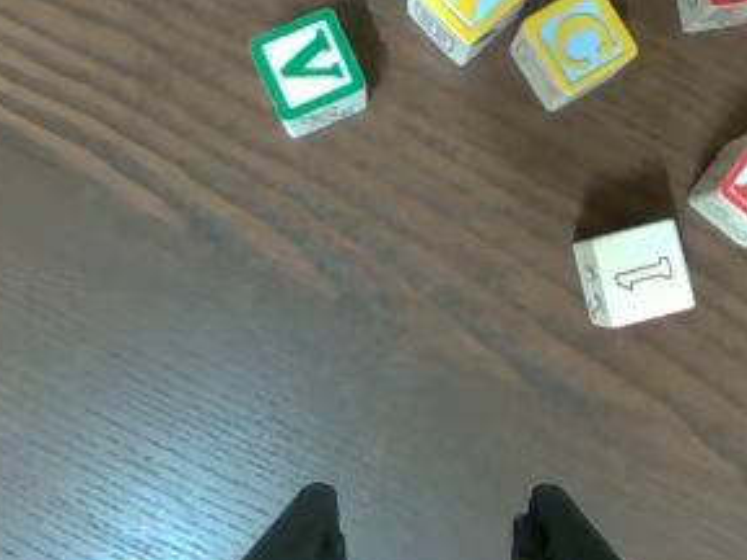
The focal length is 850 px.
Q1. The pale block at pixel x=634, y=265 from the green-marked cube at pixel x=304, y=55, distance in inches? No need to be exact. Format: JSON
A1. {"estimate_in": 5}

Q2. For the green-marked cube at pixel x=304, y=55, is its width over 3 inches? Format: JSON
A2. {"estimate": false}

